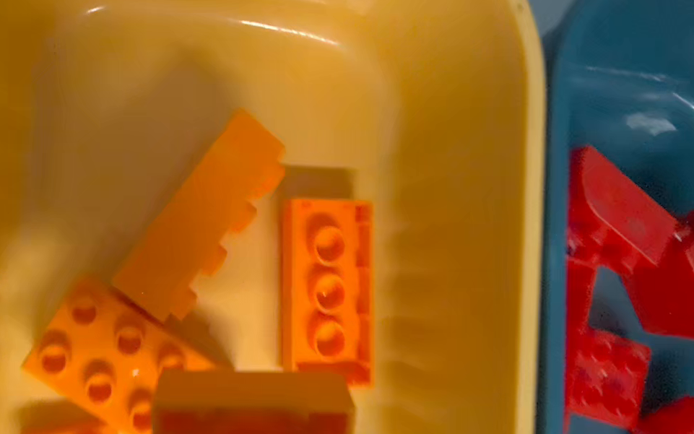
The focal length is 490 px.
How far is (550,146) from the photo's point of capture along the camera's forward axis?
0.157 metres

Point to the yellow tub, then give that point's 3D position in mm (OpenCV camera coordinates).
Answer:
(454,225), at (33, 3, 171)

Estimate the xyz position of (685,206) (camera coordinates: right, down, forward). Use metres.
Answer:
(0.151, -0.004, 0.264)

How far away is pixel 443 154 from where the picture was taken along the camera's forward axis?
0.178 meters

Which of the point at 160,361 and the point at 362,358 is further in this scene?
the point at 362,358

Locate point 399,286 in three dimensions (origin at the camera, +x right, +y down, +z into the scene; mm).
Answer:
(18, 25, 194)

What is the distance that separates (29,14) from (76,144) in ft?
0.138

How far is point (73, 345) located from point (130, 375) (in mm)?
20

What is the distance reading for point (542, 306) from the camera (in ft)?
0.501

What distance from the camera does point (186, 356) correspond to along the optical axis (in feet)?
0.493

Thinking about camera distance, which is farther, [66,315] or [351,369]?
[351,369]

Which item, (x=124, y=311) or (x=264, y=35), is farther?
(x=264, y=35)

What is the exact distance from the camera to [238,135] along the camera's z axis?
0.153 metres

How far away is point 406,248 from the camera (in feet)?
0.634

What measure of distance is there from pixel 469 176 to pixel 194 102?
10.0 cm

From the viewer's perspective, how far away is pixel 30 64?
0.151 meters

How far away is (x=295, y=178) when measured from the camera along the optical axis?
192 millimetres

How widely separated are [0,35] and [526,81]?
0.155 m
